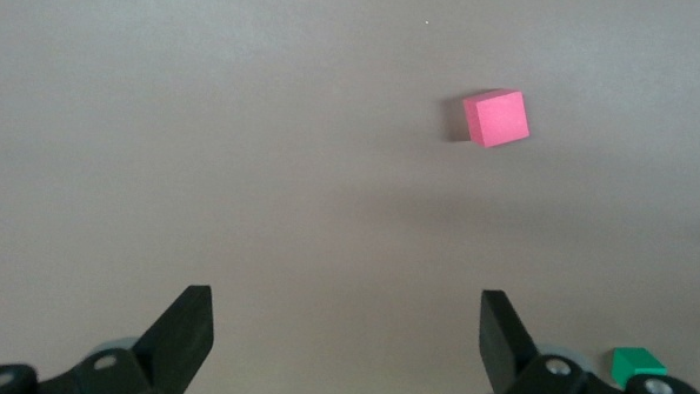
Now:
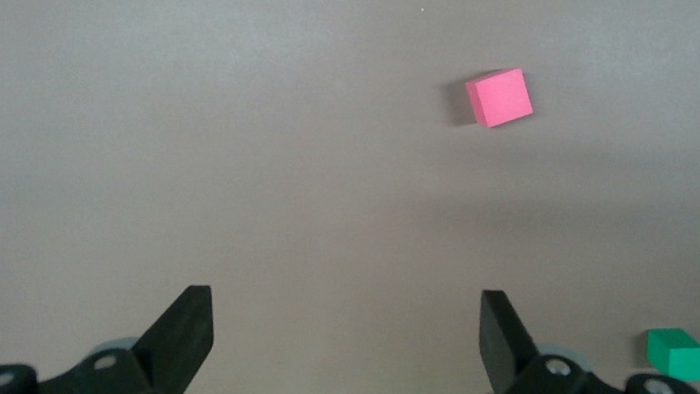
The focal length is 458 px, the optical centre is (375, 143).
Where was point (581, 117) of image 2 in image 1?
[571, 141]
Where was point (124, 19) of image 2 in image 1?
[111, 3]
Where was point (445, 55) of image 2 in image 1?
[445, 70]
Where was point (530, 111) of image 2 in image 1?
[526, 134]
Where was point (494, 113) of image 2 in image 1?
[492, 134]
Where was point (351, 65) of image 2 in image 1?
[350, 72]
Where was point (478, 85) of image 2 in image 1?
[478, 105]
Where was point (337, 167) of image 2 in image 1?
[327, 175]
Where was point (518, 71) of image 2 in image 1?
[518, 94]
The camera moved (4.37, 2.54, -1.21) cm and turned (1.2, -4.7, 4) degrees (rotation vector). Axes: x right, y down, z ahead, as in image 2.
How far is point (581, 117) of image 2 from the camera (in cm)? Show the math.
In image 1: (571, 141)
Lens distortion: small
With the camera's turn undone = (571, 141) rotated by (-1.2, 4.7, -4) degrees = (617, 135)
Shift in x = 617 - 581 = 36 px
Pixels from centre = 617 - 375 = 242 px
Depth = (focal length × move right - pixels from centre × move ahead) / shift = (458 × 4.37 - 242 × (-1.21)) / 36 = (2001.46 - (-292.82)) / 36 = 2294.28 / 36 = 63.7 cm
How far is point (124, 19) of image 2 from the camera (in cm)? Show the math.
In image 1: (111, 3)
Lens distortion: small
With the camera's turn undone = (111, 3) rotated by (-1.2, 4.7, -4) degrees = (152, 36)
Shift in x = 152 - 124 = 28 px
Pixels from centre = 152 - 375 = -223 px
Depth = (focal length × move right - pixels from centre × move ahead) / shift = (458 × 4.37 - (-223) × (-1.21)) / 28 = (2001.46 - 269.83) / 28 = 1731.63 / 28 = 61.8 cm
